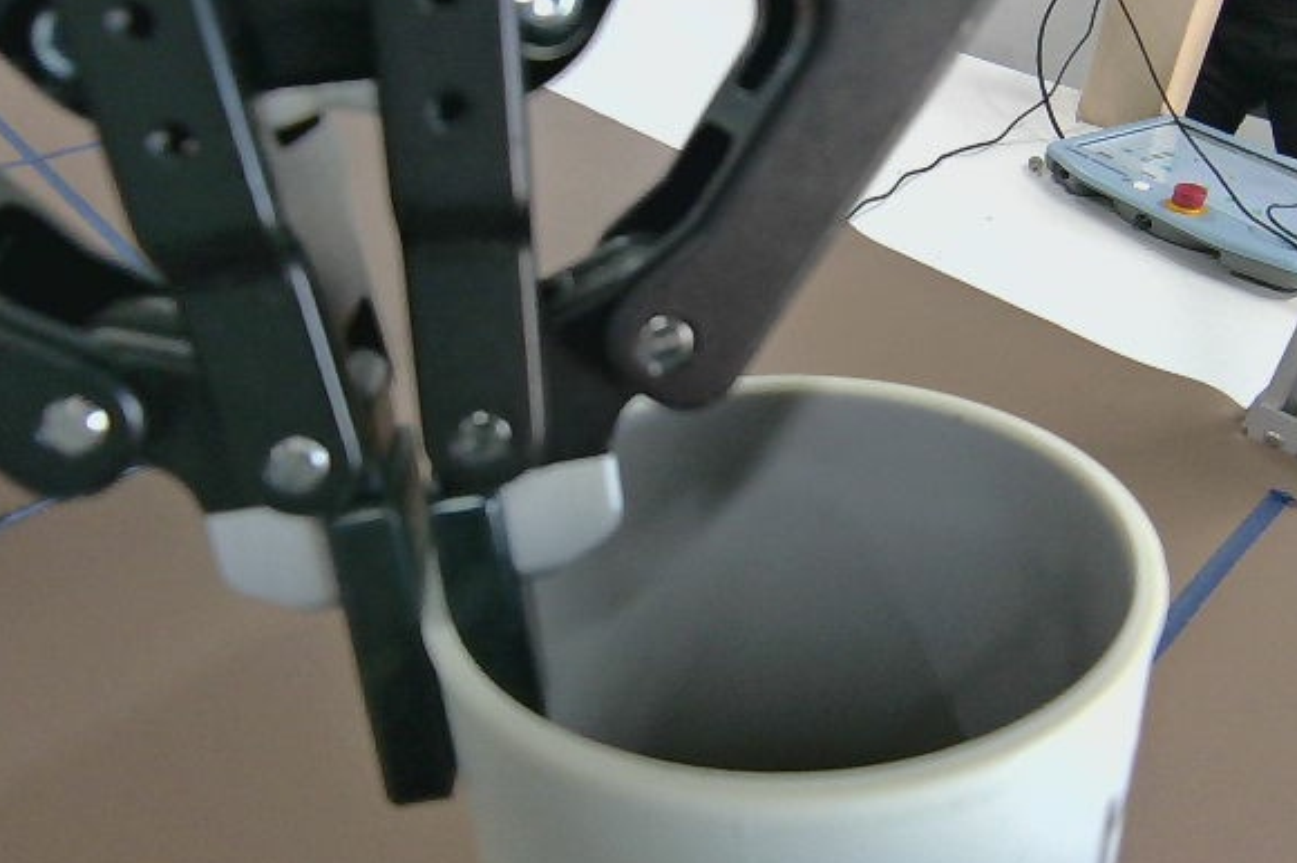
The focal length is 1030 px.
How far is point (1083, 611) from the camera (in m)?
0.129
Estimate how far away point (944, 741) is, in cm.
15.9
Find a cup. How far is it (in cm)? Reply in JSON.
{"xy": [848, 658], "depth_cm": 16.5}
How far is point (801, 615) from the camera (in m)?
0.165
